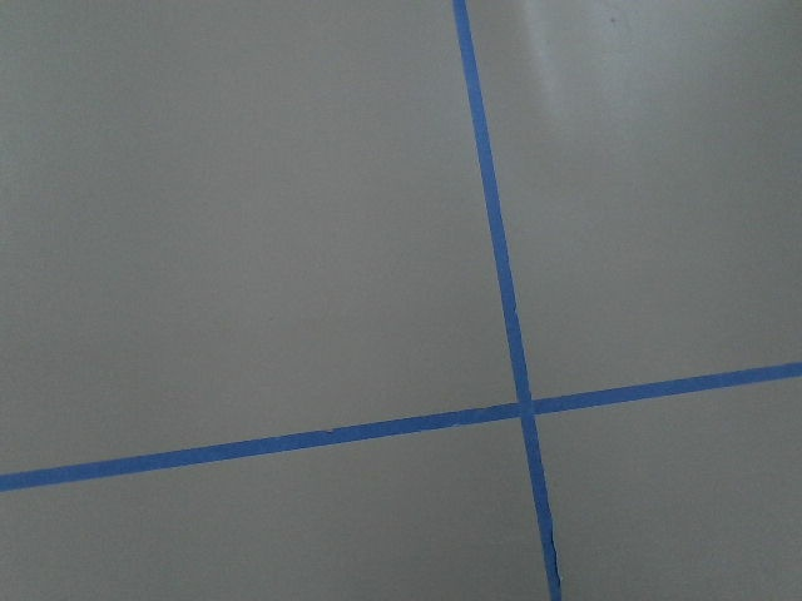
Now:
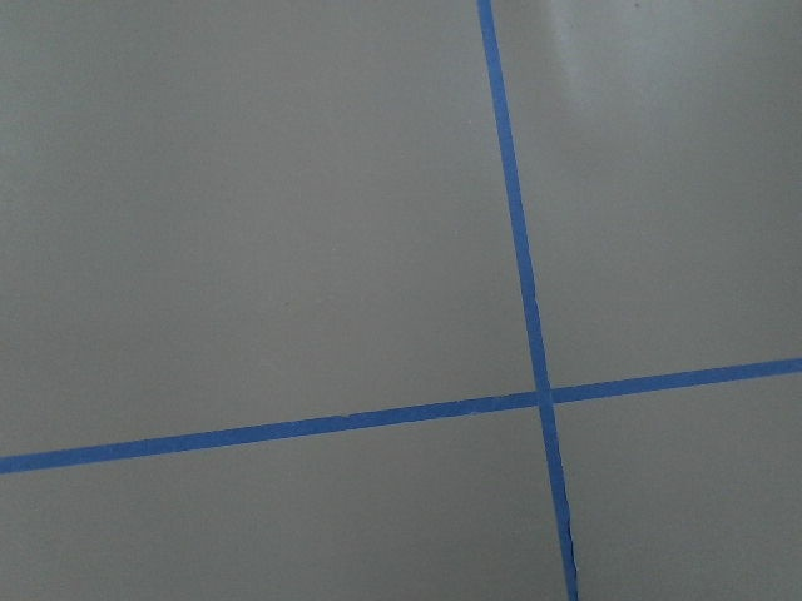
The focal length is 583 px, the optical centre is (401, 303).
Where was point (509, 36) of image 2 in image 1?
[487, 54]
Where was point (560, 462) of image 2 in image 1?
[542, 472]
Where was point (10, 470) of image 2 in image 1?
[1, 488]
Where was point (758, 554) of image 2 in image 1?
[740, 560]
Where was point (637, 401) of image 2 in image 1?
[617, 410]
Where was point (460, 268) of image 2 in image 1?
[441, 282]
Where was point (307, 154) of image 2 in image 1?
[290, 173]
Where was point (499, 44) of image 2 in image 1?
[477, 61]
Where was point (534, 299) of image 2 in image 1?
[514, 312]
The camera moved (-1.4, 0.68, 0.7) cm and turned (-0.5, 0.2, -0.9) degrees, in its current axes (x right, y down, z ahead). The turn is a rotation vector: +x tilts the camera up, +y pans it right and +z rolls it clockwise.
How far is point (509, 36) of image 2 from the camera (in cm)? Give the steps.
In image 1: (487, 54)
Lens distortion: small
Corrected for the turn = (487, 54) rotated by (0.5, -0.2, 0.9) degrees = (489, 49)
Shift in x = 489 - 509 = -20 px
Pixels from centre = 489 - 401 = 88 px
Depth = (focal length × move right - pixels from centre × move ahead) / shift = (583 × (-1.4) - 88 × 0.7) / (-20) = (-816.2 - 61.6) / (-20) = -877.8 / (-20) = 43.9 cm
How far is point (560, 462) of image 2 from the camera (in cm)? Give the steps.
In image 1: (542, 472)
Lens distortion: small
Corrected for the turn = (542, 472) rotated by (0.5, -0.2, 0.9) degrees = (537, 469)
Shift in x = 537 - 560 = -23 px
Pixels from centre = 537 - 401 = 136 px
Depth = (focal length × move right - pixels from centre × move ahead) / shift = (583 × (-1.4) - 136 × 0.7) / (-23) = (-816.2 - 95.2) / (-23) = -911.4 / (-23) = 39.6 cm
